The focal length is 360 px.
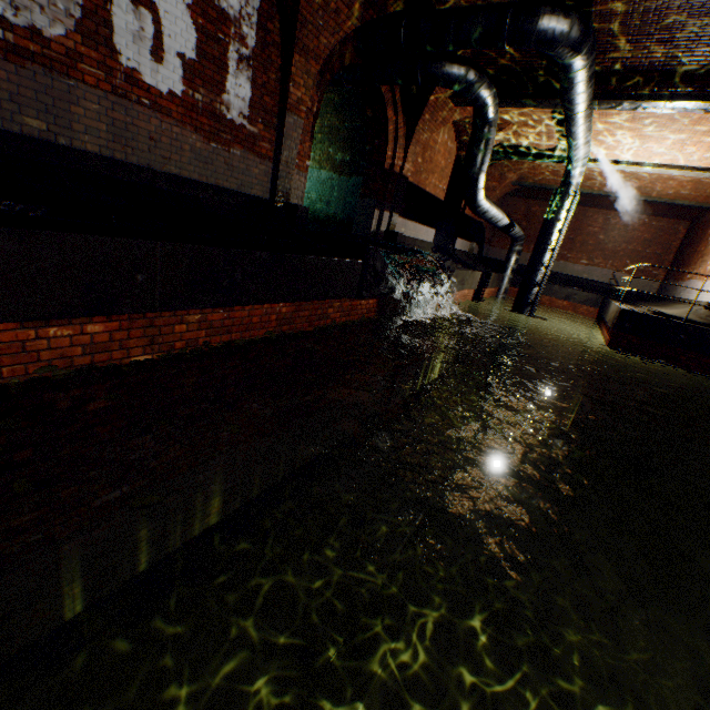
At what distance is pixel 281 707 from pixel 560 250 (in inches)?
947

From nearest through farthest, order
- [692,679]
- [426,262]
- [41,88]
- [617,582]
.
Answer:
[41,88], [692,679], [617,582], [426,262]

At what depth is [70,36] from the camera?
402 centimetres

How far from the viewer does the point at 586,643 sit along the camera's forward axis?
6066 mm

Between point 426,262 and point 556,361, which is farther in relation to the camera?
point 556,361

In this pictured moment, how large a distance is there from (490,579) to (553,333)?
16940mm

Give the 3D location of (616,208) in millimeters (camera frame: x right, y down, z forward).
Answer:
(14190, -7984, 19281)

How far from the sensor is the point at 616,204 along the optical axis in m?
18.9

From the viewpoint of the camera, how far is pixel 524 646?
227 inches

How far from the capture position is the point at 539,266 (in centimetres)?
1321

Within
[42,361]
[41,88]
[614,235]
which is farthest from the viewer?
[614,235]

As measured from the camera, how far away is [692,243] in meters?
15.9

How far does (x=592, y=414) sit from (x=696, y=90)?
839 centimetres

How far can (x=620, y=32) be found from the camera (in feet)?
20.9

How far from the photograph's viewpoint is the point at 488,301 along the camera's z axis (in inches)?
699

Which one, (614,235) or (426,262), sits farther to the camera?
(614,235)

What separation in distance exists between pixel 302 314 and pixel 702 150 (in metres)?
12.7

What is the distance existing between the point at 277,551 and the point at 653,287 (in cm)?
2323

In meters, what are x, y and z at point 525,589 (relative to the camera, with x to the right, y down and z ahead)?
(3.34, 4.61, 6.97)

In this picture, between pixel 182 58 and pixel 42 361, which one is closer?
pixel 42 361

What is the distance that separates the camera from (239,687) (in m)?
4.38

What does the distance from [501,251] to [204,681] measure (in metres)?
24.4

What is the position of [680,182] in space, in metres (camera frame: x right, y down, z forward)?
(12.41, -6.58, 13.53)
